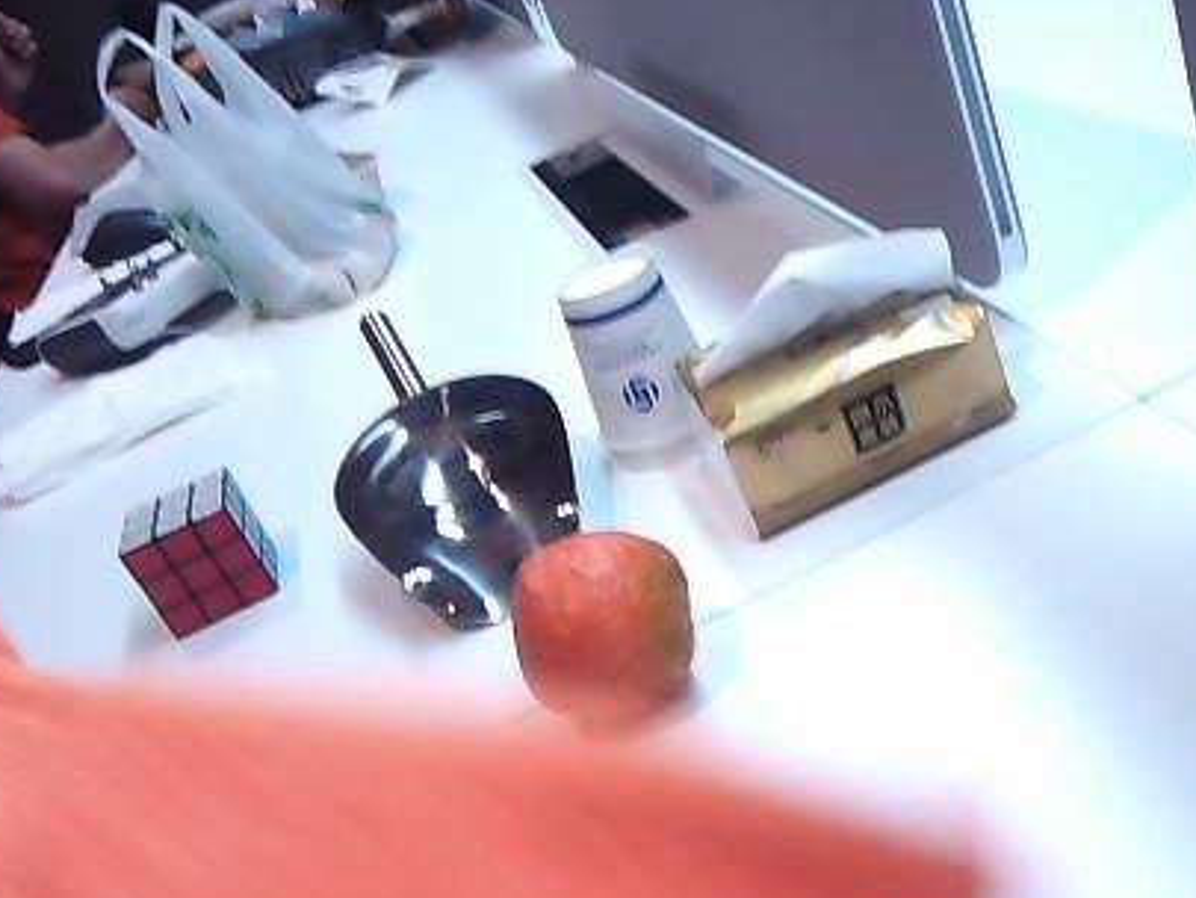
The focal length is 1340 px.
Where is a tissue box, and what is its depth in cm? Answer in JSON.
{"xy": [813, 420], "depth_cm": 59.0}
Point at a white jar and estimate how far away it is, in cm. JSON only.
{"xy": [624, 317], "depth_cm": 67.5}
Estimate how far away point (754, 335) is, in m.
0.61
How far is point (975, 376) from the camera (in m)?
0.61
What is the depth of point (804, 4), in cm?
75.8
